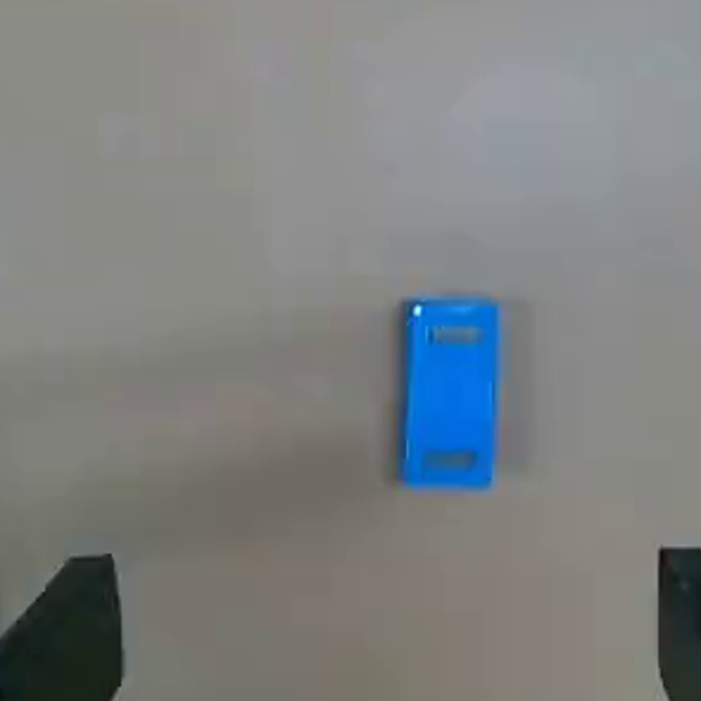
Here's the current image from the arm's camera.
Query: Give an estimate of the overall length of the blue eraser at (452, 331). Tell me briefly.
Result: 4.3 inches or so.
Query: I'm about to grab the blue eraser at (452, 331). How wide is it? Tell me briefly.
Result: 2.0 inches or so.
